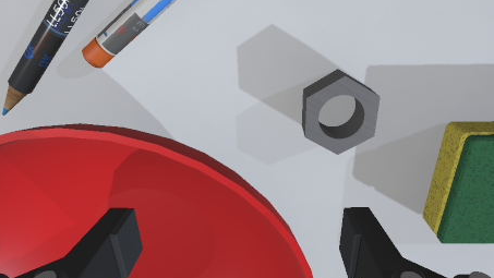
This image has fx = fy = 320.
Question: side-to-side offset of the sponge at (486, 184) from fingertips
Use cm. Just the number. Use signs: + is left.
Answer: -11.2

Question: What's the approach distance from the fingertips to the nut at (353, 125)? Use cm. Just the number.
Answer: 6.2

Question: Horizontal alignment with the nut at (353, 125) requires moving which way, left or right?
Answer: right

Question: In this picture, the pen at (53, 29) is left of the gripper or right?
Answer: left

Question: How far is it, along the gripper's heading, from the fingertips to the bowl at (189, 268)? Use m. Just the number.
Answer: 0.070

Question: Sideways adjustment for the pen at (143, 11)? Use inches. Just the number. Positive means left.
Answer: +1.7

